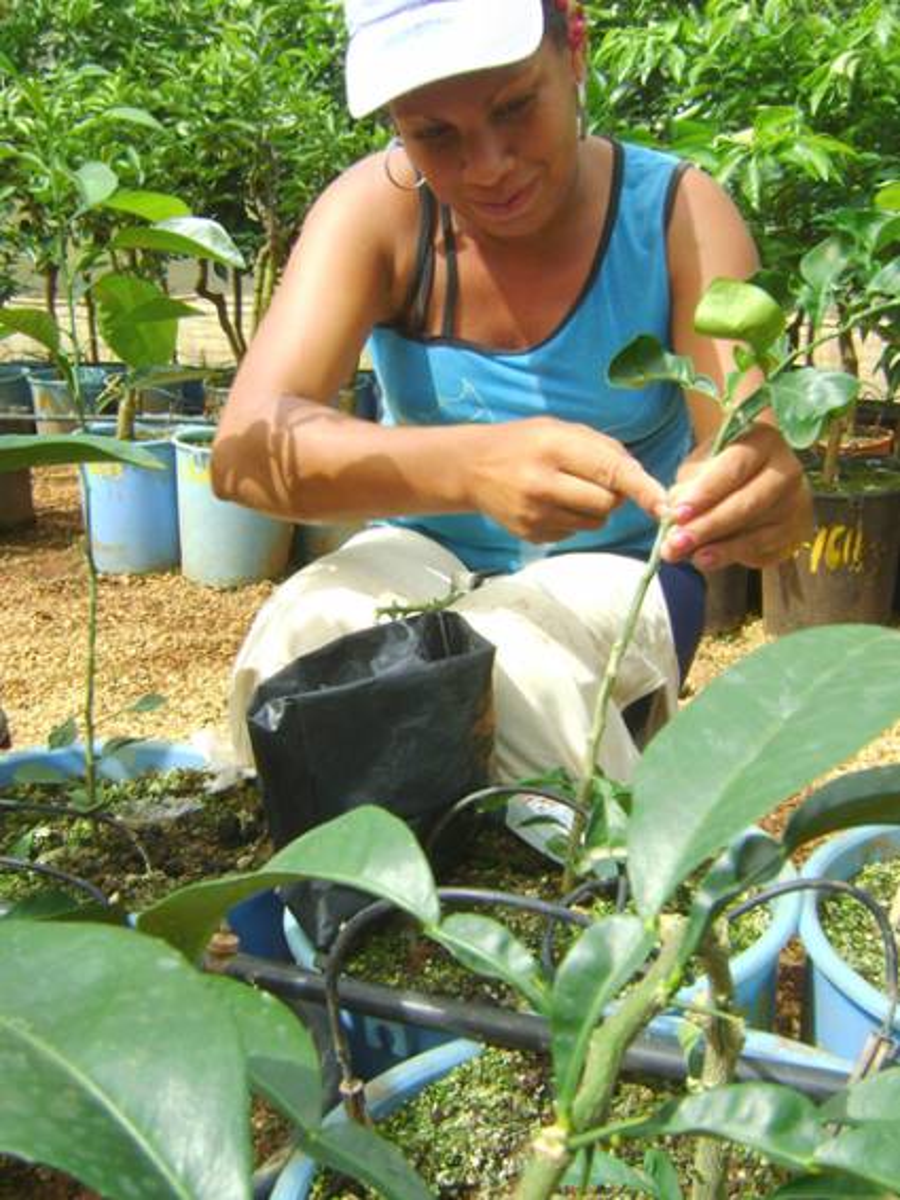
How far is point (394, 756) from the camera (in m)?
1.096
